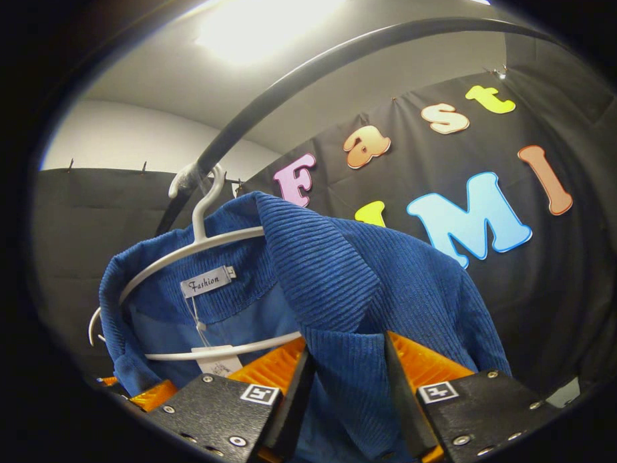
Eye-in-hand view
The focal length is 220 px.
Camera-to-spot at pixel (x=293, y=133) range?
2083 mm
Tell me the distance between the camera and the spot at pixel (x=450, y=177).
555 mm
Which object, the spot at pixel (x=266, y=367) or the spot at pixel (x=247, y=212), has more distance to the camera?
the spot at pixel (x=247, y=212)
